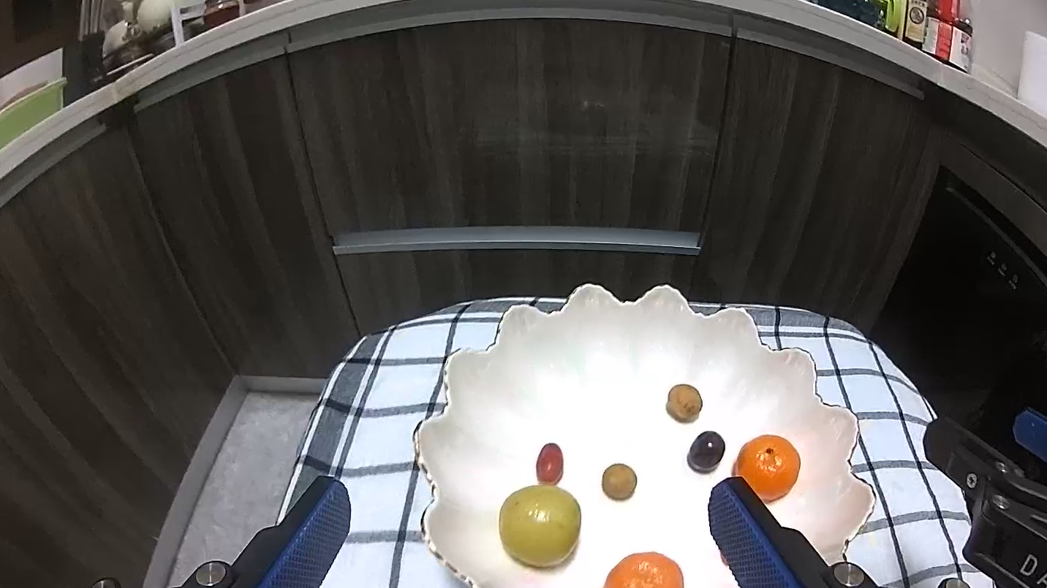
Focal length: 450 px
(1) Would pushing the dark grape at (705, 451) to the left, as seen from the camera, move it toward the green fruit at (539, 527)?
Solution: Yes
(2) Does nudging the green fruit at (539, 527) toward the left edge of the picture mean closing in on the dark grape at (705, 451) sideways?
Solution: No
